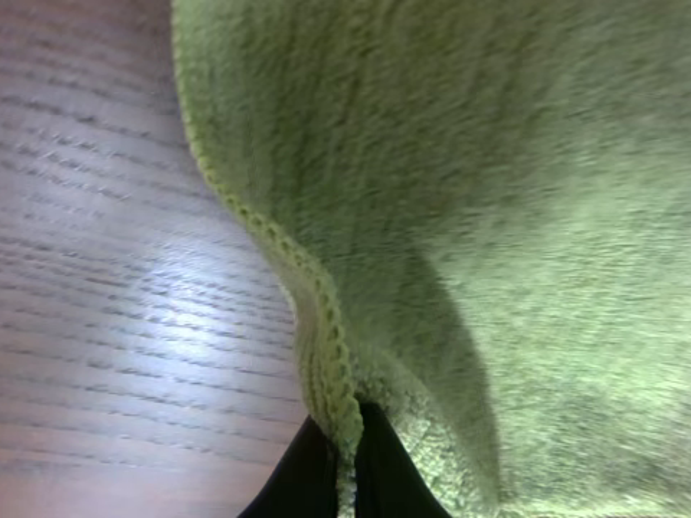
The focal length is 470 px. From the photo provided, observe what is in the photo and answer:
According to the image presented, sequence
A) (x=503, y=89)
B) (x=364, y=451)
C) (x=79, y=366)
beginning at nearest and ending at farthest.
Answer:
1. (x=364, y=451)
2. (x=503, y=89)
3. (x=79, y=366)

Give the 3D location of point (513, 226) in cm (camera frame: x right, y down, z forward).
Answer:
(3.8, -0.7, 10.6)

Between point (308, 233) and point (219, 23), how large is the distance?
0.045m

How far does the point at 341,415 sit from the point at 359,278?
35mm

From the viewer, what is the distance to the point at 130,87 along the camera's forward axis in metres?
0.087

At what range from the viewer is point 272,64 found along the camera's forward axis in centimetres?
8.7

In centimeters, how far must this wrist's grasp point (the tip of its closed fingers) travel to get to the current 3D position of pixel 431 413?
4.0

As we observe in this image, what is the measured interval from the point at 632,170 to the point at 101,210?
0.380 feet

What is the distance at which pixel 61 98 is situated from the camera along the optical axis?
8.6cm

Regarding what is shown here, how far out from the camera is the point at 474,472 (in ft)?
0.439

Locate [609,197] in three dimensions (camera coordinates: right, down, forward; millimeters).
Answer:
(60, -14, 106)

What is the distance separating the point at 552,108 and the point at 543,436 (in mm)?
95

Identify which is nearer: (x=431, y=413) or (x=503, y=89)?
(x=503, y=89)

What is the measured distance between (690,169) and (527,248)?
0.130ft

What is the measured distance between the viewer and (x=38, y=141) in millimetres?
89

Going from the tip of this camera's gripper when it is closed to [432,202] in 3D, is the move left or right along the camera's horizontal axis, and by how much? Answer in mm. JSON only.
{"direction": "right", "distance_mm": 21}

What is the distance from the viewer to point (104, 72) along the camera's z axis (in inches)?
3.35

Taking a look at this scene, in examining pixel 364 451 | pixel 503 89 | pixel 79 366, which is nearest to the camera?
pixel 364 451

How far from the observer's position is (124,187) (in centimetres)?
9.6

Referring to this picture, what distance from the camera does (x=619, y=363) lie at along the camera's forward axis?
0.132m

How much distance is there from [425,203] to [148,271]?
64 millimetres

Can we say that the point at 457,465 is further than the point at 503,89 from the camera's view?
Yes

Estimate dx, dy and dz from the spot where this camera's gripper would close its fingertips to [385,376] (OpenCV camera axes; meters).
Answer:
(0.012, -0.005, 0.021)

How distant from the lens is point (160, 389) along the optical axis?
0.124 meters

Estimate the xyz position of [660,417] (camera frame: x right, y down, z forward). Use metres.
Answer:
(0.098, 0.050, 0.145)

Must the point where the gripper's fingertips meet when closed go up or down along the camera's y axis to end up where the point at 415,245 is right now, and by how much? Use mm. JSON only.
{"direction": "up", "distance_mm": 37}
